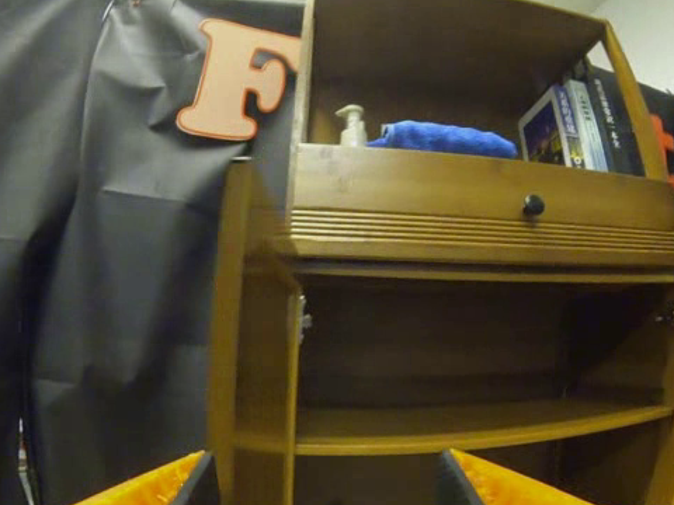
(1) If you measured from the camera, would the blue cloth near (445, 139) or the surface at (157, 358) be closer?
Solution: blue cloth near (445, 139)
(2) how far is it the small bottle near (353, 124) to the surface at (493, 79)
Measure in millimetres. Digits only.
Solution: 356
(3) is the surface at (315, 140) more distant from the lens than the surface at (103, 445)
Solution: Yes
